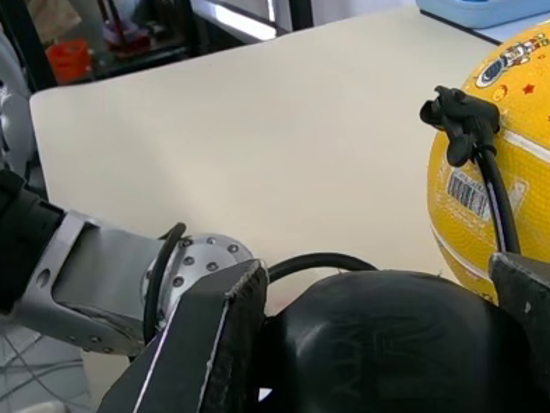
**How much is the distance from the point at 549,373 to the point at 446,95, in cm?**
16.6 cm

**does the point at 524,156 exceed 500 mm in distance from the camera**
No

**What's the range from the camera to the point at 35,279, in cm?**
25.5 cm

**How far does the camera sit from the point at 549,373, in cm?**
7.1 cm

